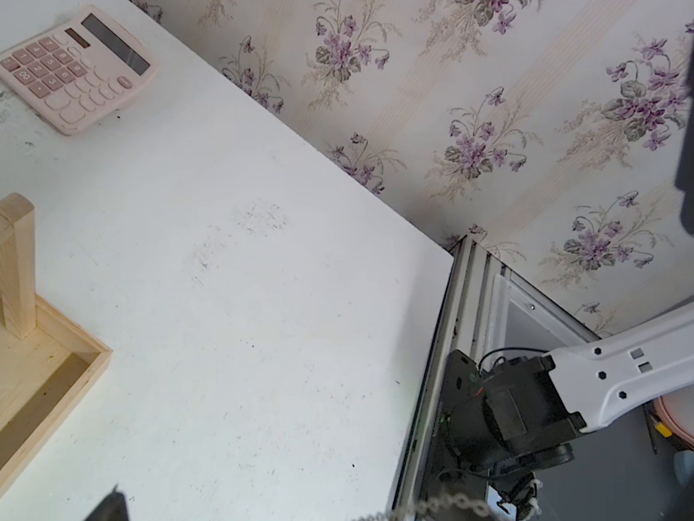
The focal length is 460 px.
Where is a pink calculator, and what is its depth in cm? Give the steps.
Position in the image: (84, 67)
Endpoints: (26, 100), (134, 38)
Apparent size = sqrt((134 - 26)^2 + (100 - 38)^2) = 125 px
Actual size ≈ 14.8 cm
Distance = focal length * actual size / apparent size = 460 * 14.8 / 125 = 54.5 cm
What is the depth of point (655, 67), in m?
0.52
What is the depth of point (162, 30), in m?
0.67
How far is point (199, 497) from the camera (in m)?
0.37
